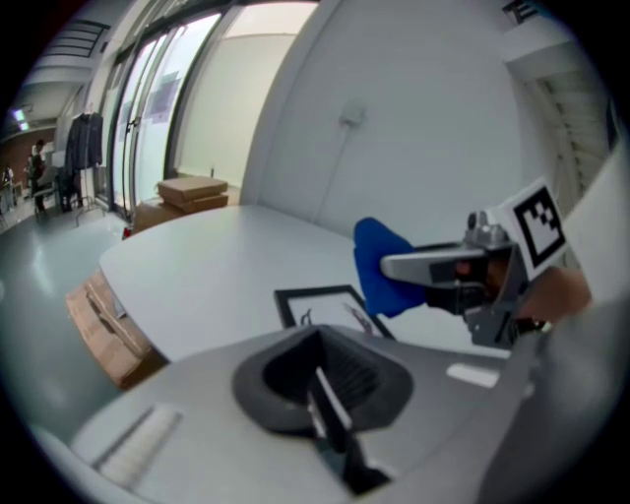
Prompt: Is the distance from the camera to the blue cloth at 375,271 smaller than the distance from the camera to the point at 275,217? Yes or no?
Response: yes

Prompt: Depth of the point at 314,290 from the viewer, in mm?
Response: 242 millimetres

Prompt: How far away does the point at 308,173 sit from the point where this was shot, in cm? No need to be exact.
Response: 58 centimetres

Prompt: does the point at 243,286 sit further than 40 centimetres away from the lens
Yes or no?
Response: no

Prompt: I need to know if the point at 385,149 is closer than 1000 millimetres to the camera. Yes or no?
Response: yes

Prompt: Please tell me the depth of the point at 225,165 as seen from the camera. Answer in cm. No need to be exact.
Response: 87 centimetres

